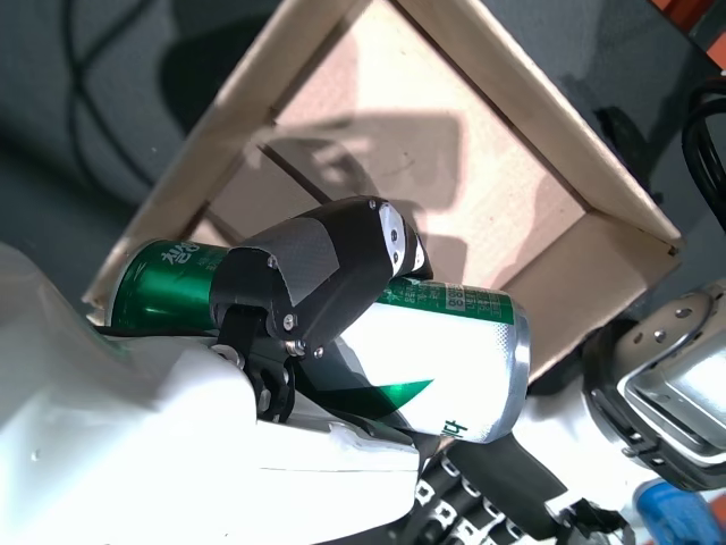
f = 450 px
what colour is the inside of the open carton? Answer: It's a light brown, cardboard tan.
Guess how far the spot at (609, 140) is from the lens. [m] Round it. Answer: 0.27 meters
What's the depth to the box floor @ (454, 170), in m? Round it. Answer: 0.28 meters
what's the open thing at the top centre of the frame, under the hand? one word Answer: box
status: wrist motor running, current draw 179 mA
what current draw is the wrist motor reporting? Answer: The wrist motor is reporting 179 mA.
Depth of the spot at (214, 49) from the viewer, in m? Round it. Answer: 0.25 meters
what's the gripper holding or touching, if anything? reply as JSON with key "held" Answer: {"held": "green and silver can"}
